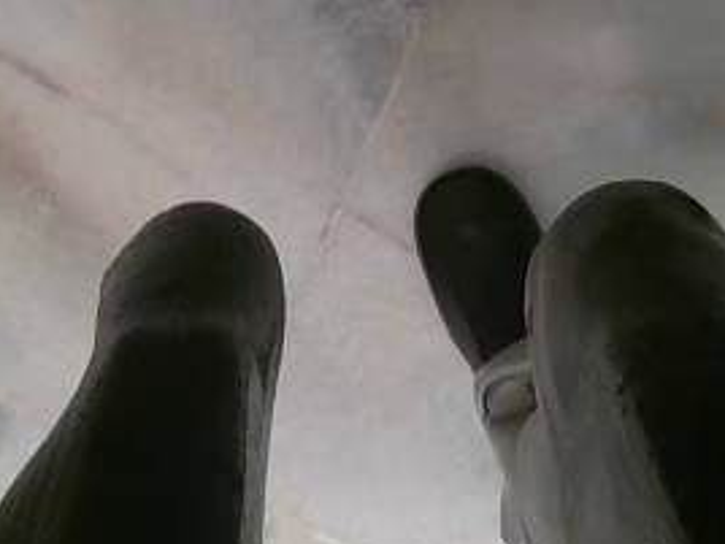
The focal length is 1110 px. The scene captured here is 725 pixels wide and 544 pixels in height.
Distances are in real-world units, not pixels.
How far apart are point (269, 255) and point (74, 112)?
1.812 feet

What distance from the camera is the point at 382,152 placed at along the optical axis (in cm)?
61.9

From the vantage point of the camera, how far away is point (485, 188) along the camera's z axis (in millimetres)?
604

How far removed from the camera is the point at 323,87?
2.017 ft

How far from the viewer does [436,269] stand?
0.604 meters

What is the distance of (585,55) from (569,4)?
0.029m

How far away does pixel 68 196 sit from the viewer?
0.635 meters

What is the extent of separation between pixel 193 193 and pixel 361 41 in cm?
12.9

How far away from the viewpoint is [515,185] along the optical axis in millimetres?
616

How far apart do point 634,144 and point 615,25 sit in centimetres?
6.6

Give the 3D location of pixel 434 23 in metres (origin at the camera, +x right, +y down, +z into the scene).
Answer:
(0.039, -0.138, 0.605)

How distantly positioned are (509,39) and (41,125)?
0.271 m

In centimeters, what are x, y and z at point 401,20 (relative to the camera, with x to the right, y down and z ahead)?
(2.1, -13.9, 60.6)

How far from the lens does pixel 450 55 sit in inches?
23.89

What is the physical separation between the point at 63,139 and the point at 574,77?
0.292 m

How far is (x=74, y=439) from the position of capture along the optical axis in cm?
7.6

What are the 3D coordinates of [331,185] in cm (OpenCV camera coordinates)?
(-1.8, -4.9, 62.4)

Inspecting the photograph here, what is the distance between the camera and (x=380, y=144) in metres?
0.618
